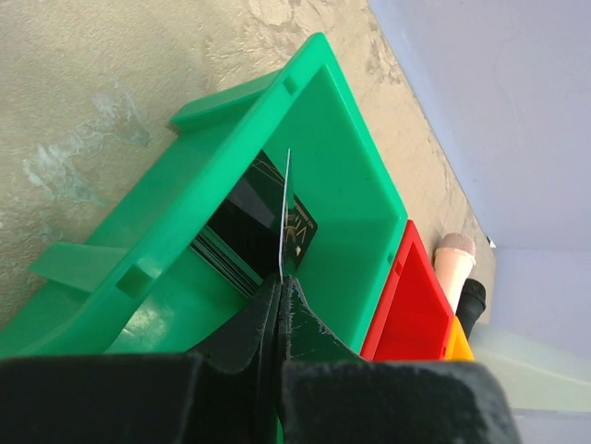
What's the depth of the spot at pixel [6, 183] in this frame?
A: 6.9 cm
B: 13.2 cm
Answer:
B
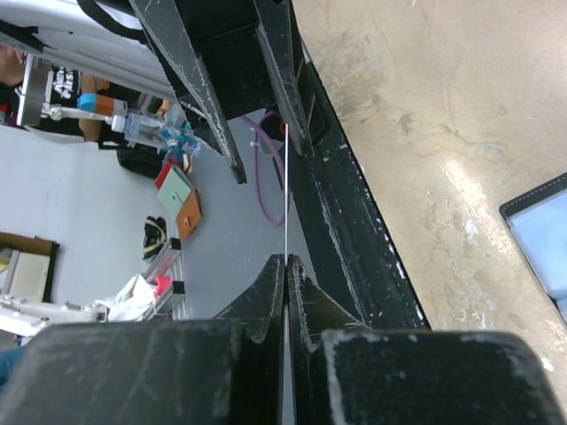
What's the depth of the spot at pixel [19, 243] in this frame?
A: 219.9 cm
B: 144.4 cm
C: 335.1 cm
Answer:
A
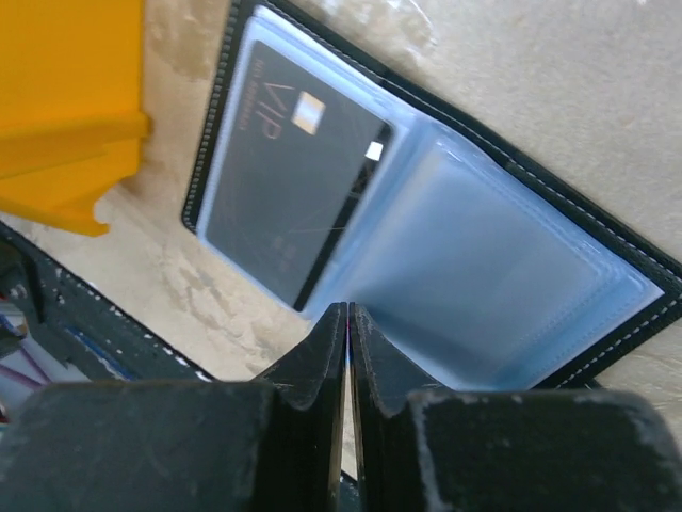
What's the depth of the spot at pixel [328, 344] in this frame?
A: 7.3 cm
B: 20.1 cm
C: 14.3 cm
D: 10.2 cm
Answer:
D
